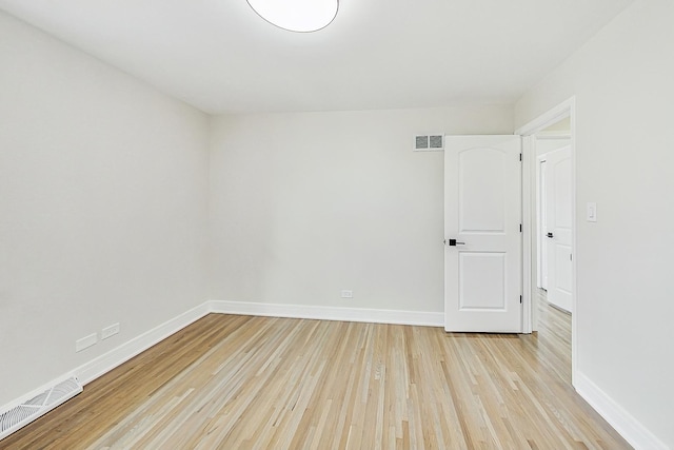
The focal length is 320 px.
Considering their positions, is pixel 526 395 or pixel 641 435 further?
pixel 526 395

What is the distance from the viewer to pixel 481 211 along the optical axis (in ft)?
11.1

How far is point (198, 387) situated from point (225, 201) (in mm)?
2272

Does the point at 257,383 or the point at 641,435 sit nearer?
the point at 641,435

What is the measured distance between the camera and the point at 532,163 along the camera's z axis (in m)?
3.32

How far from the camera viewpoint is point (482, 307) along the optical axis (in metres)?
3.39

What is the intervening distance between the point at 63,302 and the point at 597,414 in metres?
3.62

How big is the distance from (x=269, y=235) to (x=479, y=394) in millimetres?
2719

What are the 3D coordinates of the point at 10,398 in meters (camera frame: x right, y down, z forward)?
(-1.98, 1.05, 1.95)

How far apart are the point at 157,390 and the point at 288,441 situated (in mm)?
1132

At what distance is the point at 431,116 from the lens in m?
3.64

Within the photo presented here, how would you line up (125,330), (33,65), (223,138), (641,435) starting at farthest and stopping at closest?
(223,138), (125,330), (33,65), (641,435)

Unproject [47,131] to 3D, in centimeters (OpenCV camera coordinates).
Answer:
(-192, -62, 214)

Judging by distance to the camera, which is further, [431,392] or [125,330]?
[125,330]

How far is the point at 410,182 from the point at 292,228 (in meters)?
1.49

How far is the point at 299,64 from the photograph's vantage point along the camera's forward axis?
2.59 meters

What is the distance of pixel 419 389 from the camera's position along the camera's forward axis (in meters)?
2.31

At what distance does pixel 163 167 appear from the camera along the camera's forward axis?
3.23 meters

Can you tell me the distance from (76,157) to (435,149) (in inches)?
129

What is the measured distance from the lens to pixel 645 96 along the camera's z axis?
5.59 feet

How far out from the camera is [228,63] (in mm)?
2580

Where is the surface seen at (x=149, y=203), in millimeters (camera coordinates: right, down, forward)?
(-1780, -199, 3049)

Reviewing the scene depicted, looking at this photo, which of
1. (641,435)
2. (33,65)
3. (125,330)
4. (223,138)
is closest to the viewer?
(641,435)
